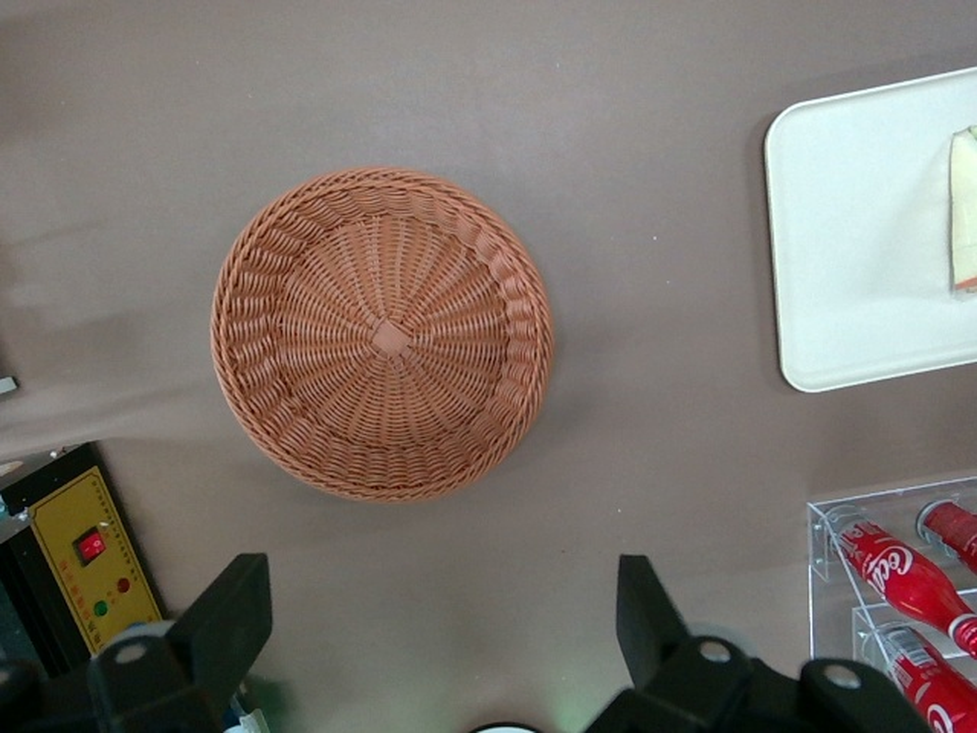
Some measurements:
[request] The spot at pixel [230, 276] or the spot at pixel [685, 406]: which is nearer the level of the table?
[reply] the spot at pixel [685, 406]
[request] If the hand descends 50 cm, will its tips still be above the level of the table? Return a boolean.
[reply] false
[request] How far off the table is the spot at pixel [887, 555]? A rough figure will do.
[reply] ~9 cm
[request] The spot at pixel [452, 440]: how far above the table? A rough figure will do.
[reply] ~2 cm
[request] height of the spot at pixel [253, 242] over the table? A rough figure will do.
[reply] ~5 cm
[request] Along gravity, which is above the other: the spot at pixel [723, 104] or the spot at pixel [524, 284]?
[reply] the spot at pixel [524, 284]
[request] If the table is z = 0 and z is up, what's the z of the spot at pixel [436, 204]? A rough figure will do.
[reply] ~4 cm
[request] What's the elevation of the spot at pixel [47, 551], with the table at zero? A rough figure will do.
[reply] ~10 cm
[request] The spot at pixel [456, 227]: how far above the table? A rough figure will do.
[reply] ~3 cm
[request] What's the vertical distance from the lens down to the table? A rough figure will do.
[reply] ~56 cm
